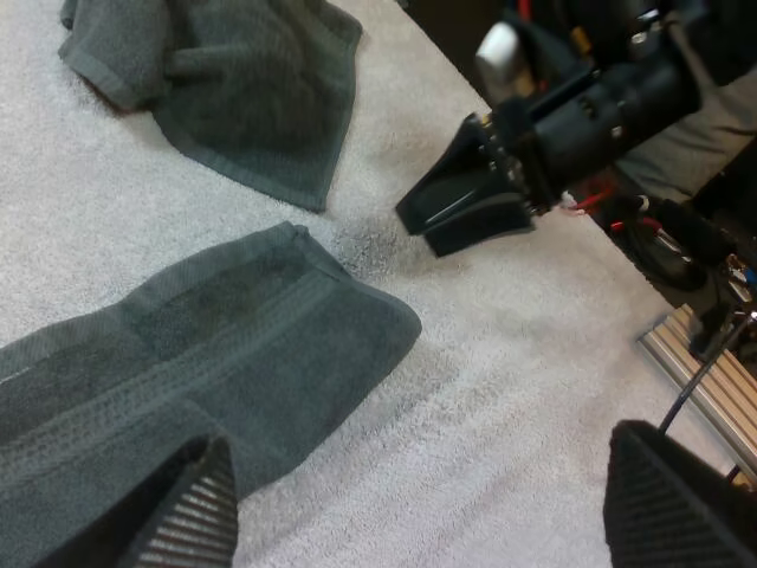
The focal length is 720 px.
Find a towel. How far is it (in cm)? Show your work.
Location: (245, 83)
Edges: (70, 35), (350, 114)
Size in the image = √((350 - 70)² + (114 - 35)²) = 291 px
Real size ≈ 22.3 cm
Depth = focal length · real size / size in the image = 720 · 22.3 / 291 = 55.2 cm
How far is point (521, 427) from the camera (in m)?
0.504
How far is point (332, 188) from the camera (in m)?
0.565
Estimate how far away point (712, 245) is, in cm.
120.3
